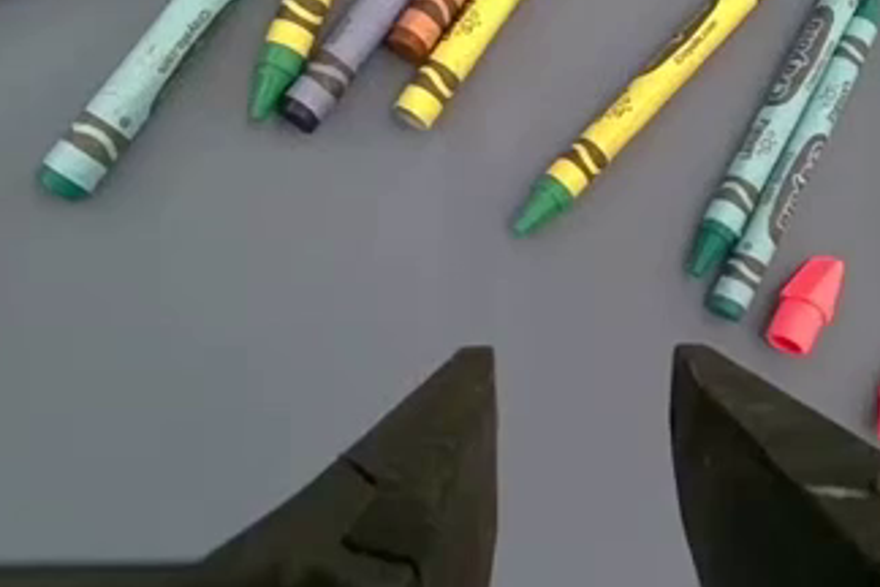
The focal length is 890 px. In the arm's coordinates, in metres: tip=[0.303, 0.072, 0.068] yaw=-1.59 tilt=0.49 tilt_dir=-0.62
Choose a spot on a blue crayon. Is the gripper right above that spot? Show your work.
Blue crayon: pixel (101, 137)
Going straight down, the gripper lands at: (449, 347)
Offset right in the image ≈ -0.065 m
Offset up in the image ≈ 0.039 m
Image right, in the arm's axes = (cos(yaw), sin(yaw)) = (cos(-1.59), sin(-1.59)) = (-0.019, -1.000)
Image up, in the arm's axes = (-sin(yaw), cos(yaw)) = (1.000, -0.019)
Move = offset right × image right + offset up × image up = -0.065 × (-0.019, -1.000) + 0.039 × (1.000, -0.019) = (0.040, 0.064) m
Goal = tip + move = (0.303, 0.072) + (0.040, 0.064) = (0.343, 0.136) m
Length of the move = √(0.040² + 0.064²) = 0.075 m
Lined up (within 0.02 m)? 0.075 ≥ 0.02, so no
